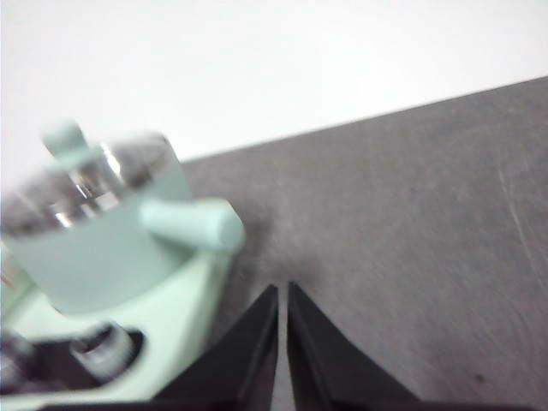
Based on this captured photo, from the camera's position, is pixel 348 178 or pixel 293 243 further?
pixel 348 178

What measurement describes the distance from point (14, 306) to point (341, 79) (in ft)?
1.858

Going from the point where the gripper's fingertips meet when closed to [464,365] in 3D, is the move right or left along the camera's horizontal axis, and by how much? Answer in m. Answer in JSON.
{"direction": "right", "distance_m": 0.117}

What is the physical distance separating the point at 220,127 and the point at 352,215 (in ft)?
1.296

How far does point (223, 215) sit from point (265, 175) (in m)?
0.352

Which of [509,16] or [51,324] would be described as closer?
[51,324]

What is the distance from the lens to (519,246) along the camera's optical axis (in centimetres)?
32.6

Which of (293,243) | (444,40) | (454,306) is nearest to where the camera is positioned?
(454,306)

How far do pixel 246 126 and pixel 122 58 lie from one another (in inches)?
9.79

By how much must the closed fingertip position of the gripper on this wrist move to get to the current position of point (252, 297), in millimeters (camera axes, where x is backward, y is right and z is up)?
(-239, -28, -58)

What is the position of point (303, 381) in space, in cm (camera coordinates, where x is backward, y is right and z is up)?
(-9.3, 0.5, -4.3)

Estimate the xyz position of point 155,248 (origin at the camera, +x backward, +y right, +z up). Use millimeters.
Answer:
(-310, -101, -36)

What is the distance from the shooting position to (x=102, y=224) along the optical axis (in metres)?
0.284

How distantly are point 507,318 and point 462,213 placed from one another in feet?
0.445

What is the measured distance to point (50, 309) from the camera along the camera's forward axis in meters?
0.333

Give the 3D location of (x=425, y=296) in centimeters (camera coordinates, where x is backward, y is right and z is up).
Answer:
(-30.6, 11.5, -7.3)

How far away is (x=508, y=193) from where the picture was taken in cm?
39.3

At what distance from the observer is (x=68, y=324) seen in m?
0.309

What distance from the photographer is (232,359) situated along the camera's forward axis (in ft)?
0.260

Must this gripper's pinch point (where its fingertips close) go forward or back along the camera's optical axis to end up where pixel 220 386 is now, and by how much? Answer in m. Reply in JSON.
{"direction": "back", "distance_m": 0.053}

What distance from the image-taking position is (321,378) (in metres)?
0.073

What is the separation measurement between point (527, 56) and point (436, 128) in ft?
0.705

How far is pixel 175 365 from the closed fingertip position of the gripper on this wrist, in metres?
0.167

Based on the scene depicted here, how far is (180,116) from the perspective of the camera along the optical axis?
736 millimetres

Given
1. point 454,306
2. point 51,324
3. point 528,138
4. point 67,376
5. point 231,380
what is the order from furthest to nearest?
point 528,138, point 51,324, point 454,306, point 67,376, point 231,380

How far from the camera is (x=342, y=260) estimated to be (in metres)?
0.372
